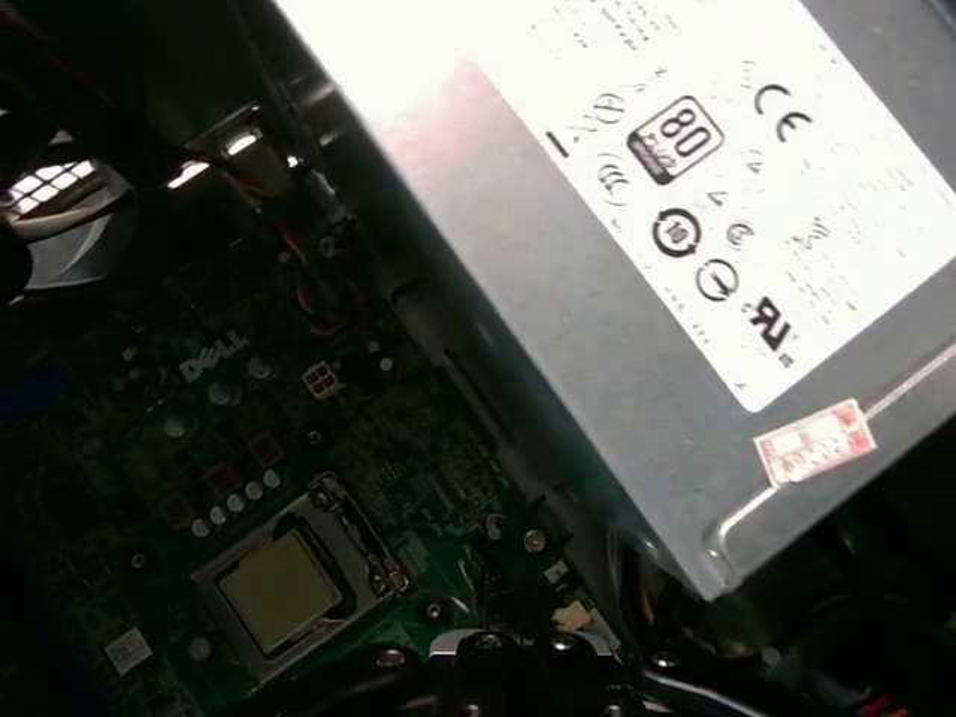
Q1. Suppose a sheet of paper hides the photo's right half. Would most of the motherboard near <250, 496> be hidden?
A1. No.

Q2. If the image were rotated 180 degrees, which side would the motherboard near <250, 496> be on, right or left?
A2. Right.

